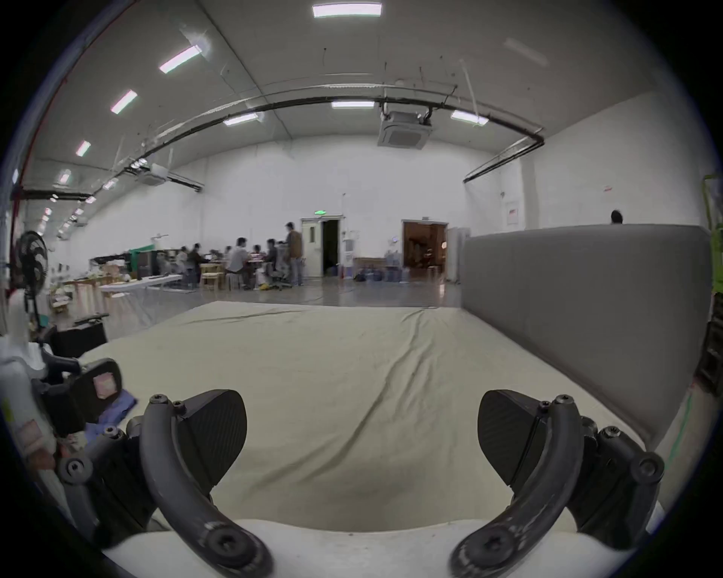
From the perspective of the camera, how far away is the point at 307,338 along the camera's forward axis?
90.2cm

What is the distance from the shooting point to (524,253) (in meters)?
0.728

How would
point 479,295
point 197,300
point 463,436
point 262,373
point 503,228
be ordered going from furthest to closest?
point 503,228 → point 197,300 → point 479,295 → point 262,373 → point 463,436

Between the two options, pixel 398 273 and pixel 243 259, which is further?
pixel 398 273

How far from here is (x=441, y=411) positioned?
0.443 meters

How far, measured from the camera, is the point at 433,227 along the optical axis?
24.259 feet

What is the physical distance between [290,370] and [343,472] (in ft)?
1.338

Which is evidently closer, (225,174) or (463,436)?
(463,436)

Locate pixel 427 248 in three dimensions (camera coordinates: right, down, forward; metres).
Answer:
(2.533, -1.534, 7.790)

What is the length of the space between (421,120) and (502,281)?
383.9 cm

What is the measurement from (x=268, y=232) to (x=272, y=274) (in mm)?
3152

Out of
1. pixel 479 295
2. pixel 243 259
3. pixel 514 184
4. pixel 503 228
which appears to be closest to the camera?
pixel 479 295

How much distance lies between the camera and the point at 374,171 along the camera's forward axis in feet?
21.942

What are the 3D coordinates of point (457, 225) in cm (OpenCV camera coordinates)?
(344.7, -229.2, 694.5)

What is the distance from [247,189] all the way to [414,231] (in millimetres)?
6437

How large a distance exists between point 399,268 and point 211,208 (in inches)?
298.87

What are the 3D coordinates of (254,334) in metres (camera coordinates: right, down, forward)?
(-0.500, 0.212, 0.911)

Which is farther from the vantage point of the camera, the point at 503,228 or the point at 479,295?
the point at 503,228

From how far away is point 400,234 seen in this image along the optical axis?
704.8 centimetres

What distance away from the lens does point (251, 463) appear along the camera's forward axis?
27.6cm

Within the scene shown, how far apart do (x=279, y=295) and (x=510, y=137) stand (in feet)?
28.532

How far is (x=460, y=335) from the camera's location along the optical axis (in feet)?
3.037

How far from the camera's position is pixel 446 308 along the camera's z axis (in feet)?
4.670
